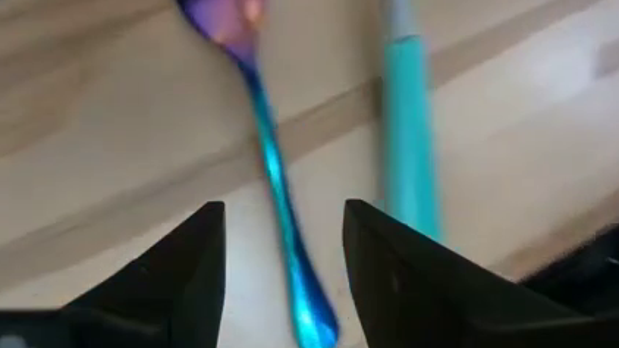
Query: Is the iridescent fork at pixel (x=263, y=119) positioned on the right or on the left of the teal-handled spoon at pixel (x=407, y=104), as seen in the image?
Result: left
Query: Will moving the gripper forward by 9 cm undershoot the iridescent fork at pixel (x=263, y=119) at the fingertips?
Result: no
